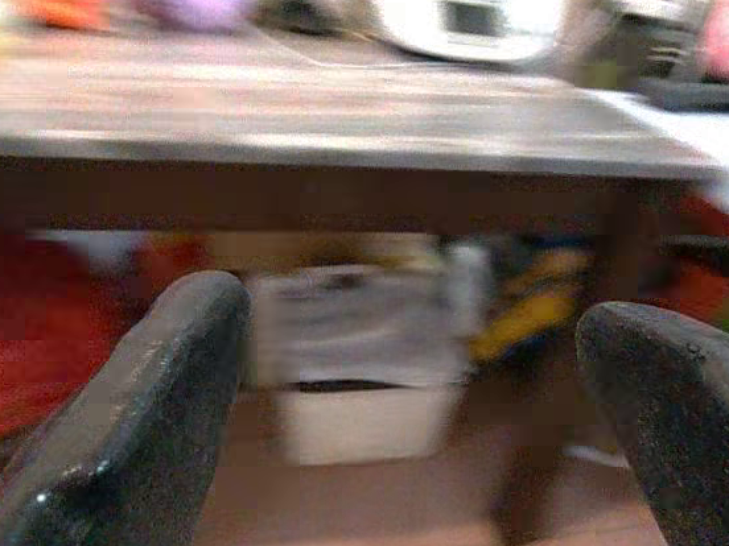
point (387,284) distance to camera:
1.04 metres
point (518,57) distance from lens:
0.78 metres
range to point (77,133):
0.38 metres
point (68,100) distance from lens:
0.45 metres
